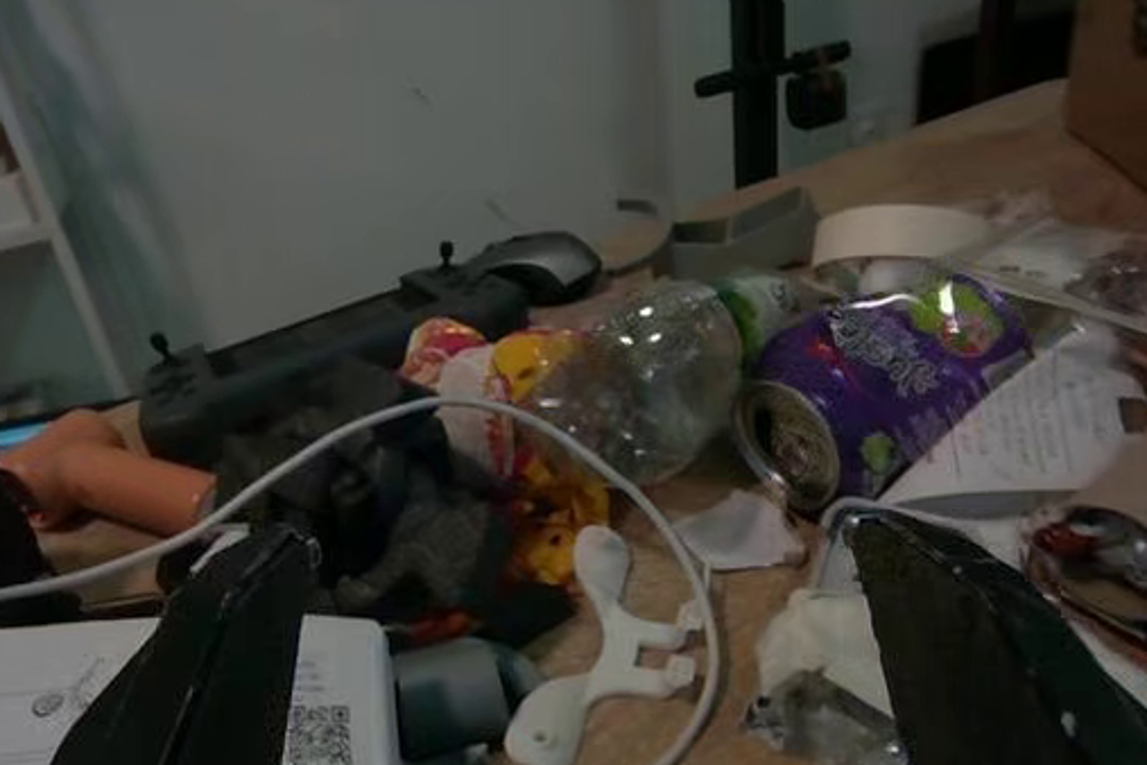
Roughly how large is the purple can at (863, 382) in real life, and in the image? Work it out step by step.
True size ≈ 10.5 cm
Opposite edges: (760, 476), (975, 282)
Size in pixels = √((975 - 760)² + (476 - 282)²) = 290 px
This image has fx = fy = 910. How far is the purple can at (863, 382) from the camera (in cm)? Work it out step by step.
Depth = focal length · true size / size in pixels = 910 · 10.5 / 290 = 32.9 cm
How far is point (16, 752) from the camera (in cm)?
19.6
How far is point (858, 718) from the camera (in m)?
0.22
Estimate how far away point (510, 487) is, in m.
0.34
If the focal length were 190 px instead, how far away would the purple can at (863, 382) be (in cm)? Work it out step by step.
Depth = focal length · true size / size in pixels = 190 · 10.5 / 290 = 6.9 cm
